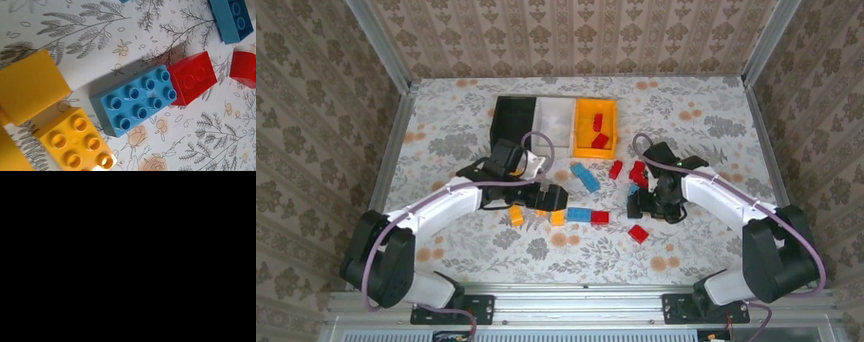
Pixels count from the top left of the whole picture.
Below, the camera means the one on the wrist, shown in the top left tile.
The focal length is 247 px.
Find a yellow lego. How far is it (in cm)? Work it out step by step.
Pixel: (77, 146)
Edge pixels: (57, 164), (97, 131)
Span in pixels = √((97 - 57)² + (164 - 131)²) = 52 px
Actual span ≈ 3.1 cm
Distance from the camera = focal length · actual span / span in pixels = 247 · 3.1 / 52 = 14.7 cm
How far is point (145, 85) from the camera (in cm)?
18.4
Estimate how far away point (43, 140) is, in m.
0.14
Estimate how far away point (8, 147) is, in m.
0.12
